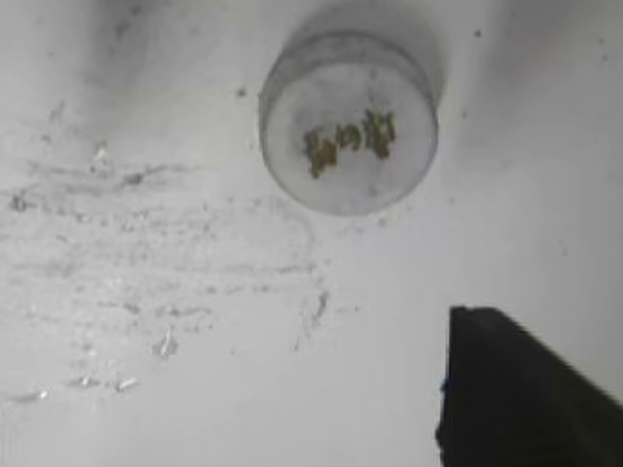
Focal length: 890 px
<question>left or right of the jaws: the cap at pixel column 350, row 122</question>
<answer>right</answer>
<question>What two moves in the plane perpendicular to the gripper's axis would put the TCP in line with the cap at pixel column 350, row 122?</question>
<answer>right: 2.2 cm, up: 2.4 cm</answer>
